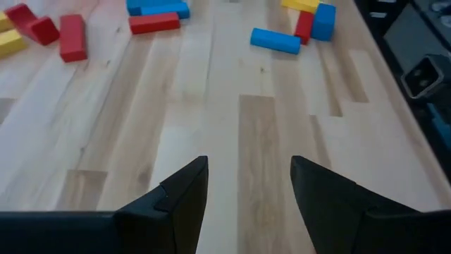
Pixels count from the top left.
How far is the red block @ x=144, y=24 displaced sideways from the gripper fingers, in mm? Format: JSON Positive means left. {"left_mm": 137}
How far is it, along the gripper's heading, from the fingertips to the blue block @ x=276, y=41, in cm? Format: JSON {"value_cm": 26.7}
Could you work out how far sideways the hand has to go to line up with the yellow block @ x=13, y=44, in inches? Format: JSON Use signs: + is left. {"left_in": 11.8}
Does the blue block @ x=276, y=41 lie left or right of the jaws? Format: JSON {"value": "right"}
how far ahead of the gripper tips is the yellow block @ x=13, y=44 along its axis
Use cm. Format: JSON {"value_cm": 22.7}
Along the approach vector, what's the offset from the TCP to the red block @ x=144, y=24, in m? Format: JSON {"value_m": 0.280}
